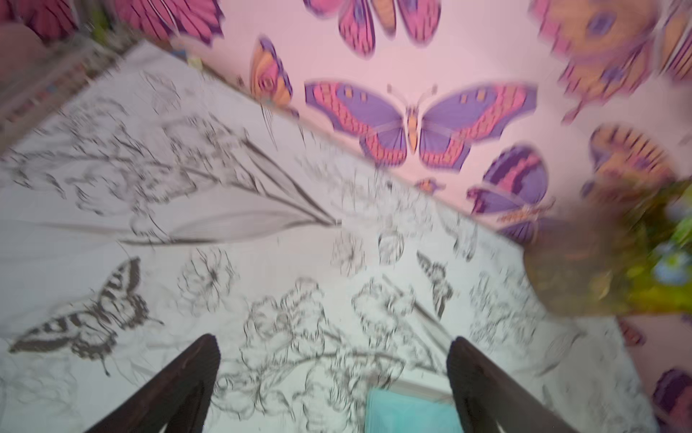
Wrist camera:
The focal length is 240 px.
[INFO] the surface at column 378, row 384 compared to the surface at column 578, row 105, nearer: surface at column 378, row 384
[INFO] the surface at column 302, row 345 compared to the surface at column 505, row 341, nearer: surface at column 302, row 345
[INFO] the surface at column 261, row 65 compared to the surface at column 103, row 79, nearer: surface at column 103, row 79
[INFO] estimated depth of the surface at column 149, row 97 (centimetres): 30.5
